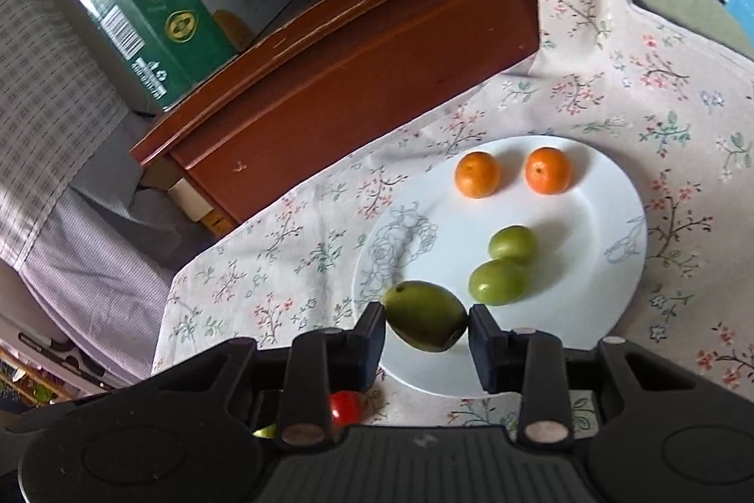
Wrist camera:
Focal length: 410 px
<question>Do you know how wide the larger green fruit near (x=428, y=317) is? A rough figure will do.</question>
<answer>0.03 meters.</answer>
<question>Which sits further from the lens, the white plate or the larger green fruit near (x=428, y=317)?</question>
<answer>The white plate.</answer>
